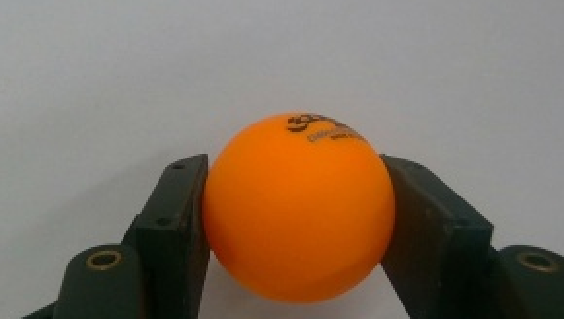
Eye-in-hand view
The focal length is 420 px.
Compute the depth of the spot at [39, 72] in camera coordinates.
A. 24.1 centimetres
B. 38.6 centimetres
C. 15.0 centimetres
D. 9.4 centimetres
C
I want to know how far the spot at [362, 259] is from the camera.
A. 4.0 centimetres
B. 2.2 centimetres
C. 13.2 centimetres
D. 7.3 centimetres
D
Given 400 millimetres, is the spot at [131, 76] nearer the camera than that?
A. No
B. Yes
B
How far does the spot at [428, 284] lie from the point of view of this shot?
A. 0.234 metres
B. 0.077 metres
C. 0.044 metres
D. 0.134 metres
B
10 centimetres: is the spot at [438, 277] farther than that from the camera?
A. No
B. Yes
A
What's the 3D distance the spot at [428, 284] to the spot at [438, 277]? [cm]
0.4 centimetres.
